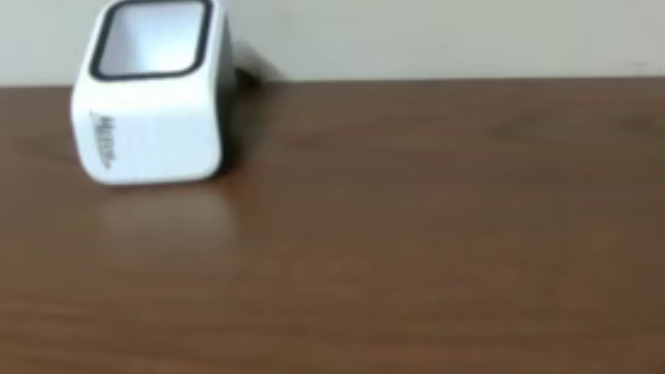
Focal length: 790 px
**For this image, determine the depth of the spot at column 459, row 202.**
0.456 metres

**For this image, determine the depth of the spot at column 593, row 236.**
0.412 metres

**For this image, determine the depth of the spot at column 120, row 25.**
0.536 metres

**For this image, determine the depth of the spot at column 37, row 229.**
0.478 metres

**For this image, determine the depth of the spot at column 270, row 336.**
0.371 metres

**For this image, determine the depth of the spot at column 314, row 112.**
0.581 metres

